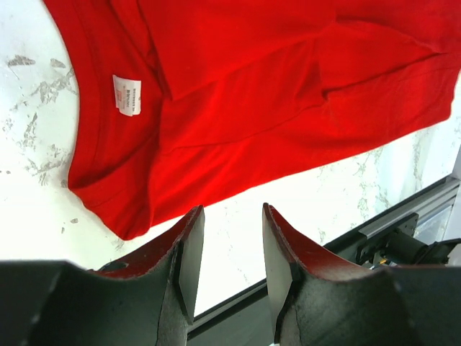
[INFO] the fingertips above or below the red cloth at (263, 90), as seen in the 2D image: below
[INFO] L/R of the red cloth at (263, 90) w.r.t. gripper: right
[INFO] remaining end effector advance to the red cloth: 16.4 centimeters
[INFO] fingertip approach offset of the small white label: 9.7 centimeters
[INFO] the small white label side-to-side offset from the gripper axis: 7.6 centimeters to the left
